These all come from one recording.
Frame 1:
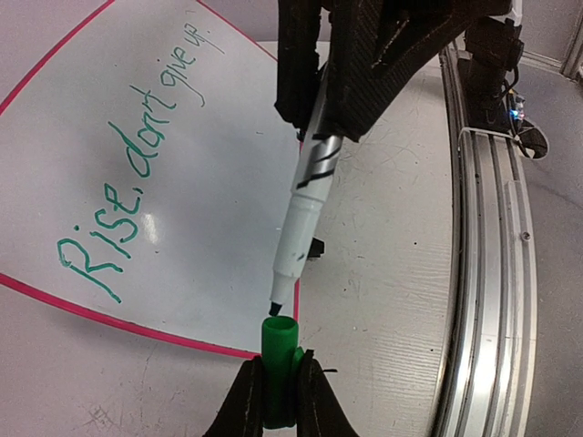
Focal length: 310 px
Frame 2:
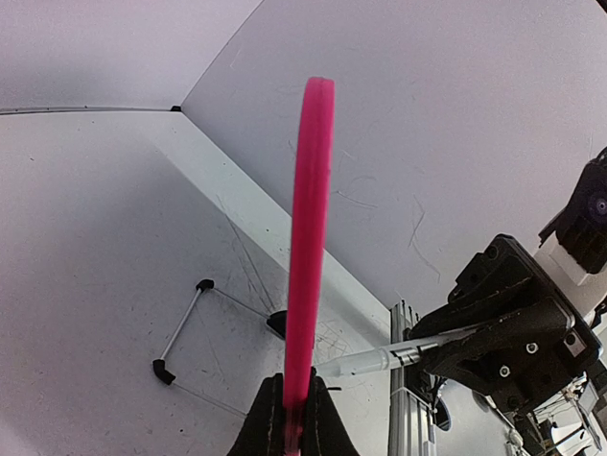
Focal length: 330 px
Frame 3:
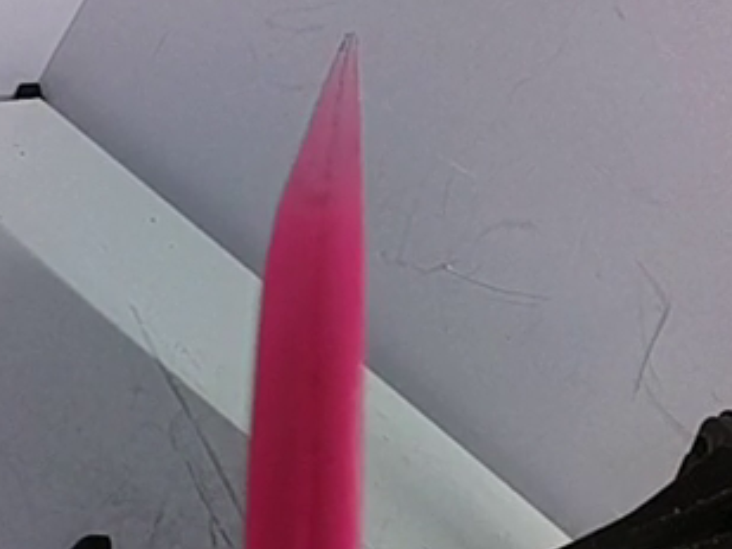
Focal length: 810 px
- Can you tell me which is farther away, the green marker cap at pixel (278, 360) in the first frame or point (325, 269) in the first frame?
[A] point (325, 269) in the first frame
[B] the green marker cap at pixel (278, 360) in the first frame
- [A]
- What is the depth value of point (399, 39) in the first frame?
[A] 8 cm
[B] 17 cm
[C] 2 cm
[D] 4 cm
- [A]
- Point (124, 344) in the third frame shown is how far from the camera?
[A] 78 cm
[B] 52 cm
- [B]
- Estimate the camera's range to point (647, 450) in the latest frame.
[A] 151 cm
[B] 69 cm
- [B]
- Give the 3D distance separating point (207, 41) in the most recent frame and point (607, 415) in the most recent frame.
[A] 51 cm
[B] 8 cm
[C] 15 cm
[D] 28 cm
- [A]
